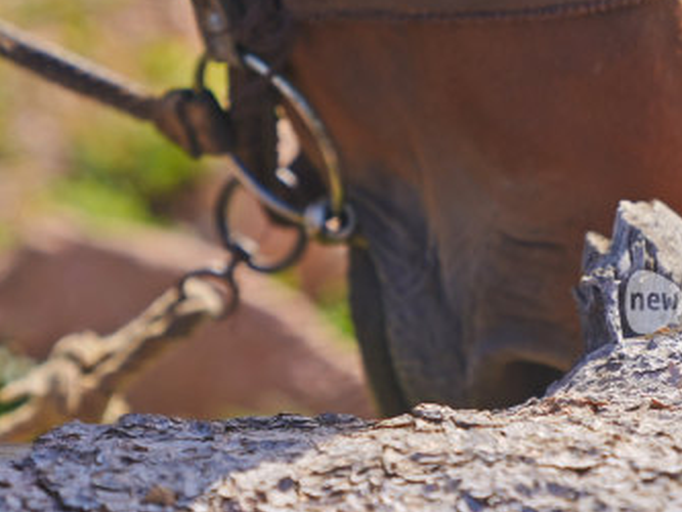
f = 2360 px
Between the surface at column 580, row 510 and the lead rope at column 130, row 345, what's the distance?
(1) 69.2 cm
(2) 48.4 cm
2
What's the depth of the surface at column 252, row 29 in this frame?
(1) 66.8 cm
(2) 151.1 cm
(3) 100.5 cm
3
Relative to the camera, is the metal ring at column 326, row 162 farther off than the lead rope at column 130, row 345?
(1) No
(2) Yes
1
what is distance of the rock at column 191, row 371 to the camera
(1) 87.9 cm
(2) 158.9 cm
2
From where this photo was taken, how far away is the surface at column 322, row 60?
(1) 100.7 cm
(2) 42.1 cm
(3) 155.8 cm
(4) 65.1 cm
1
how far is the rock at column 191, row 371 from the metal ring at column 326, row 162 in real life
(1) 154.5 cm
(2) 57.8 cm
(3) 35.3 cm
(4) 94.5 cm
2
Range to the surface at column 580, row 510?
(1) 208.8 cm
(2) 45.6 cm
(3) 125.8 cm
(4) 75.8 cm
4
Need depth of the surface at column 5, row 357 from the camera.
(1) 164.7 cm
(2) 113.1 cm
1
